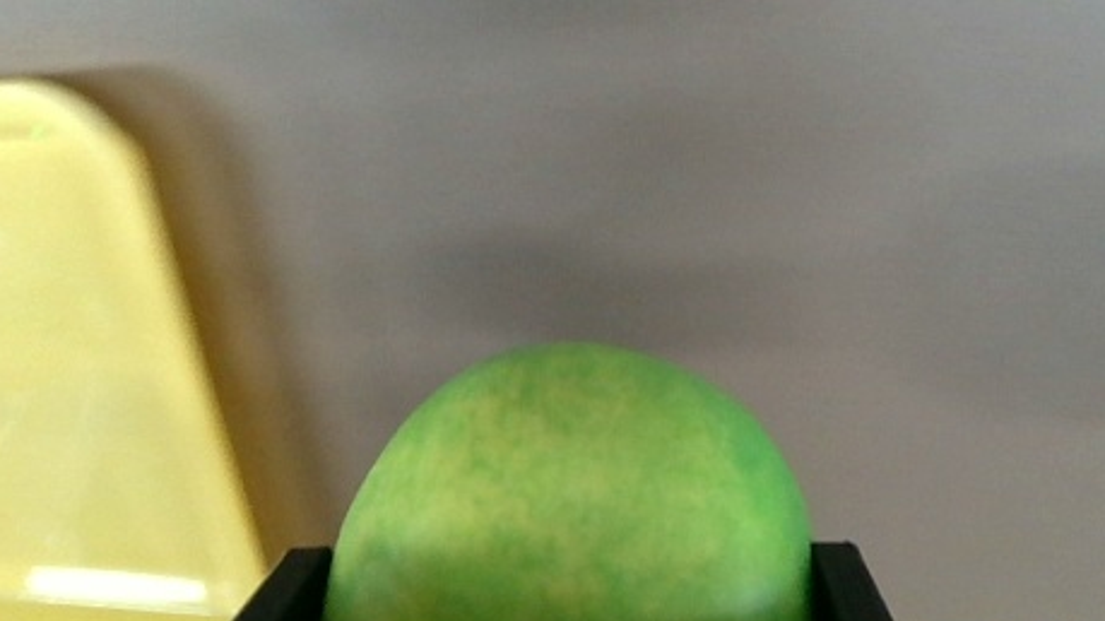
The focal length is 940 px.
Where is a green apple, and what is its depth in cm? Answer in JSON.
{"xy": [566, 612], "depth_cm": 12.7}
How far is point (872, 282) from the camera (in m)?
0.291
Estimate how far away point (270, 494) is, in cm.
38.0
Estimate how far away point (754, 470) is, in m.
0.148
